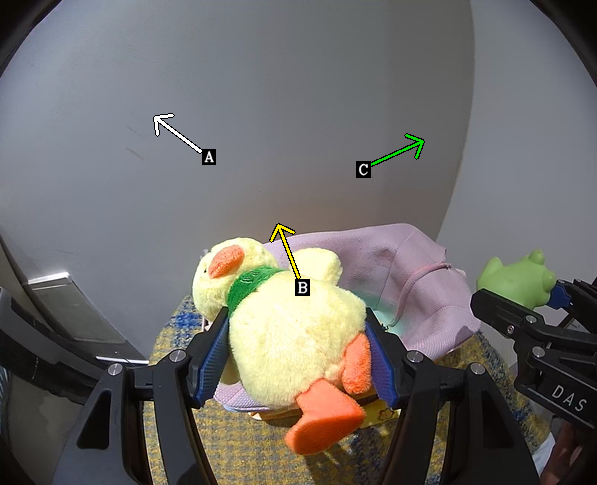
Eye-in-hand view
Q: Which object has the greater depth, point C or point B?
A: Point B is further.
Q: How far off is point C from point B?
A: Somewhere around 277 mm.
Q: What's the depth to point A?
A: It's about 238 mm away.
